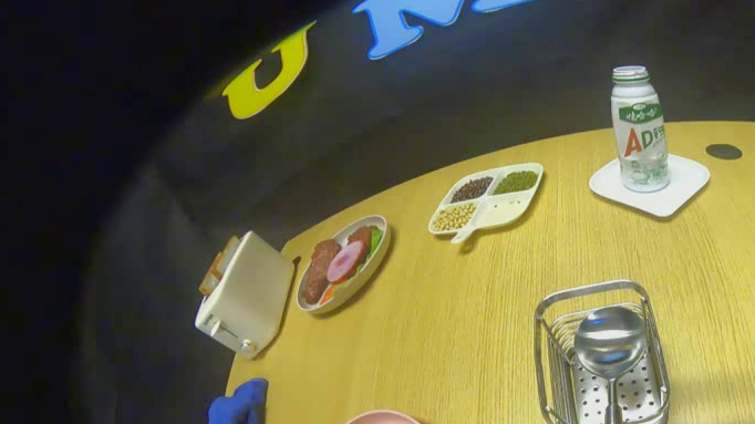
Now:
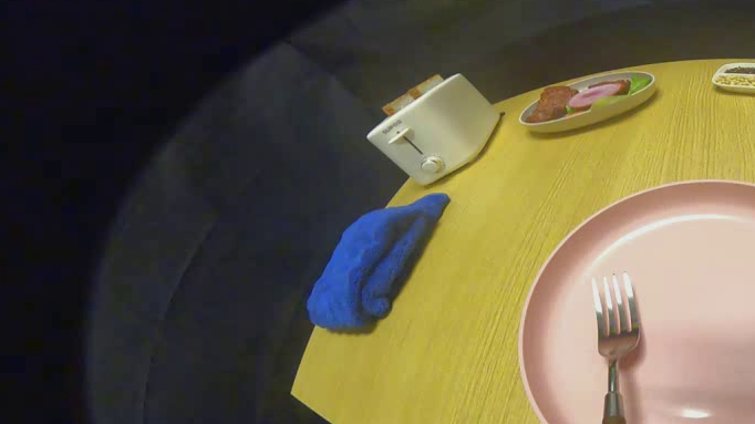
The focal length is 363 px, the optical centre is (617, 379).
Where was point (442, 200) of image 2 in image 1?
[262, 386]
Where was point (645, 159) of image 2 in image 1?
[362, 353]
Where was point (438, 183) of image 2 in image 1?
[259, 357]
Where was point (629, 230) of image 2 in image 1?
out of view
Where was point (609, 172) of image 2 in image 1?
[344, 367]
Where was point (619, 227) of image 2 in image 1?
out of view
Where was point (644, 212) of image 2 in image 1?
out of view
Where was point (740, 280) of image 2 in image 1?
out of view
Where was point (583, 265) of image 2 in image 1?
out of view
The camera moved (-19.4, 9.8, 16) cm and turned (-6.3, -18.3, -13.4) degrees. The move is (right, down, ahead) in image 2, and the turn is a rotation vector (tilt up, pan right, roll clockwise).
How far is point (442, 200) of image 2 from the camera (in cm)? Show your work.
Match in image 1: (262, 386)
Lens distortion: too large to triangulate
Depth ≈ 35.9 cm
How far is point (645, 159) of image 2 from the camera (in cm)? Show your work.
Match in image 1: (362, 353)
Lens distortion: too large to triangulate
Depth ≈ 28.5 cm
